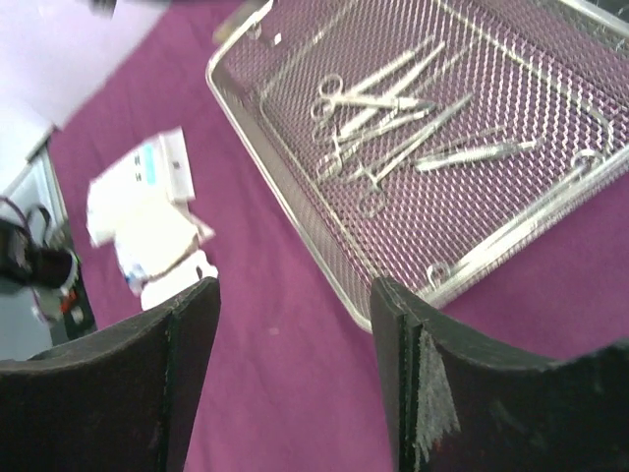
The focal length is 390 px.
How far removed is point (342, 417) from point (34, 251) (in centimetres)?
46.1

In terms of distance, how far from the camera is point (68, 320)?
0.552 meters

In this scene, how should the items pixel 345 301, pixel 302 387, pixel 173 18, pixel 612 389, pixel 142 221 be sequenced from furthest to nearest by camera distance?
pixel 173 18, pixel 142 221, pixel 302 387, pixel 345 301, pixel 612 389

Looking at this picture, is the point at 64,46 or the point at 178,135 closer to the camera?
the point at 178,135

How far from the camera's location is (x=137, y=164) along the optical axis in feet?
1.594

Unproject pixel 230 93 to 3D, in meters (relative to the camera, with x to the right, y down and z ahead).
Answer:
(-0.097, -0.167, 0.442)

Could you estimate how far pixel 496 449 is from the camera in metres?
0.061

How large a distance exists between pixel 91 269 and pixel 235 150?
0.281 metres

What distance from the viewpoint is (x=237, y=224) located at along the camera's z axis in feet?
1.431

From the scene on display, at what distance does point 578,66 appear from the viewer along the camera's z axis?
11.65 inches

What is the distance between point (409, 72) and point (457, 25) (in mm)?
60

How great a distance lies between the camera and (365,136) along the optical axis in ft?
1.246

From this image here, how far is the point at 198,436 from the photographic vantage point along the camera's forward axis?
395mm

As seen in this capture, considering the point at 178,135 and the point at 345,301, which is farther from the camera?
the point at 178,135

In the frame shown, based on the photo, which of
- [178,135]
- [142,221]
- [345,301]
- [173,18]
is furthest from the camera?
[173,18]

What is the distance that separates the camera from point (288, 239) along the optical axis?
1.303ft

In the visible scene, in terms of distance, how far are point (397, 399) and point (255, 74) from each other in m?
0.424

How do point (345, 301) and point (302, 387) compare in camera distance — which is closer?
point (345, 301)

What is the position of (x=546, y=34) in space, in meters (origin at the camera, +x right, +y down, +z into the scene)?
(0.191, -0.169, 0.315)

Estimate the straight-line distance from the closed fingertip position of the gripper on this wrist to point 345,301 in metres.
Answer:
0.136

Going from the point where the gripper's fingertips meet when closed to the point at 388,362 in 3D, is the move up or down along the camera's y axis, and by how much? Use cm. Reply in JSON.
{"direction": "down", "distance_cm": 2.2}

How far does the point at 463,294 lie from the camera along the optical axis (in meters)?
0.304

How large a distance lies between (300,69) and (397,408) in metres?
0.416

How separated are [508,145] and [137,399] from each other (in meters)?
0.322

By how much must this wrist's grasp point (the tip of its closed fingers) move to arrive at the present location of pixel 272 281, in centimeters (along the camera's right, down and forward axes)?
(-3.5, 2.6, 24.6)

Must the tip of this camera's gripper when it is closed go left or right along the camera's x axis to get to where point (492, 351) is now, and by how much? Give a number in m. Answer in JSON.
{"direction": "right", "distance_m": 0.042}

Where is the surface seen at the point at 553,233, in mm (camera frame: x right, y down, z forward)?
(177, -5, 284)
